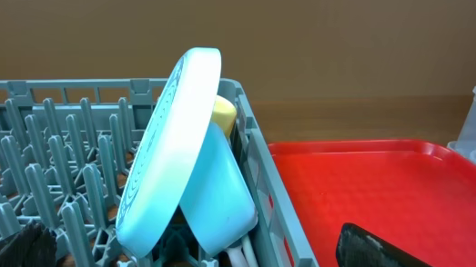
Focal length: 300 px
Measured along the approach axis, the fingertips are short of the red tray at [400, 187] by 23.8 cm.
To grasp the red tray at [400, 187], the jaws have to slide right.
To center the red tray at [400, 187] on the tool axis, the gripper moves 26.4 cm right and 15.4 cm down.
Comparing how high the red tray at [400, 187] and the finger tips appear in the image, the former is higher.
